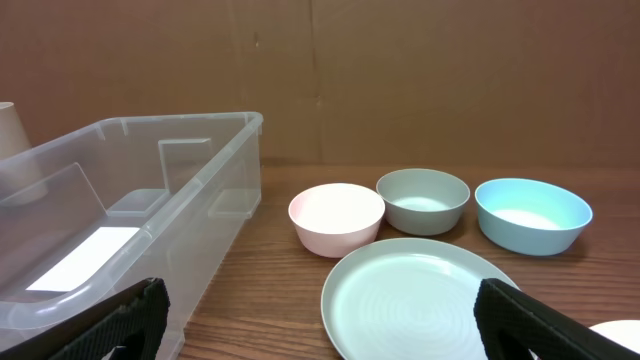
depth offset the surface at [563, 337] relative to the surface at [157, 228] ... -17.4 cm
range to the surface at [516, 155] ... 57.6 cm
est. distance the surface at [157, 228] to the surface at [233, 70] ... 42.5 cm
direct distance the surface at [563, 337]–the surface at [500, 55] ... 55.6 cm
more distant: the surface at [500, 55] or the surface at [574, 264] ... The surface at [500, 55]
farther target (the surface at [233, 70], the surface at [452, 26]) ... The surface at [233, 70]
